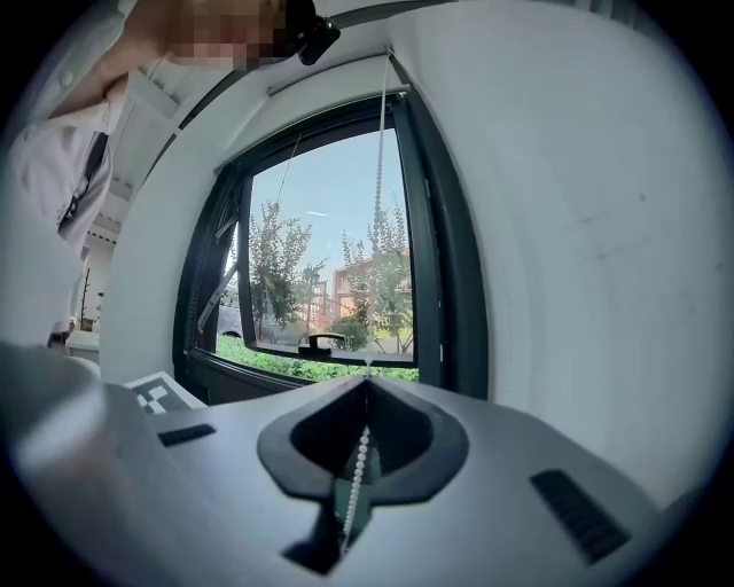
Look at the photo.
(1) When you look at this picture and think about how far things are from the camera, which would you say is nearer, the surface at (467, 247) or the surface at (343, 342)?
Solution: The surface at (467, 247), I think.
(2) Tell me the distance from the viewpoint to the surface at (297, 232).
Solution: Maybe 21.7 in.
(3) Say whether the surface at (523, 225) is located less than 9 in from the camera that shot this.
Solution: yes
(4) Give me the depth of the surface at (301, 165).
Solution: Roughly 21.8 in.
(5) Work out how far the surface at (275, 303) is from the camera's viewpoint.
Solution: 22.6 in.
